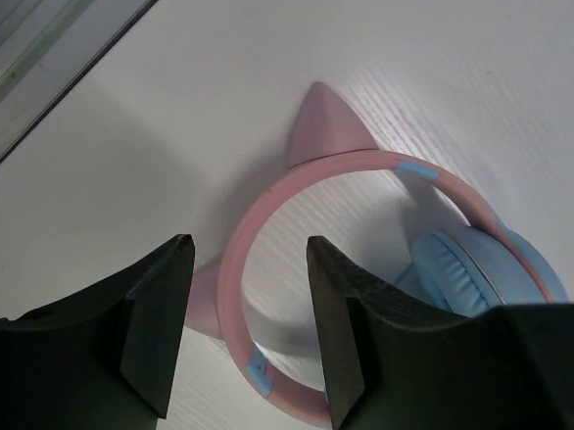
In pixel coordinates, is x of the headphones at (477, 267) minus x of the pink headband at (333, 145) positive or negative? Positive.
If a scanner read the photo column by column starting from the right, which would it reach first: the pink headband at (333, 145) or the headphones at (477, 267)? The headphones.
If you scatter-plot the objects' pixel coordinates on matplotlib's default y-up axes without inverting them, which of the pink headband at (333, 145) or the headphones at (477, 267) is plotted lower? The pink headband.
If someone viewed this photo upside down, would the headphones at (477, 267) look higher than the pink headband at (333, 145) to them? Yes.
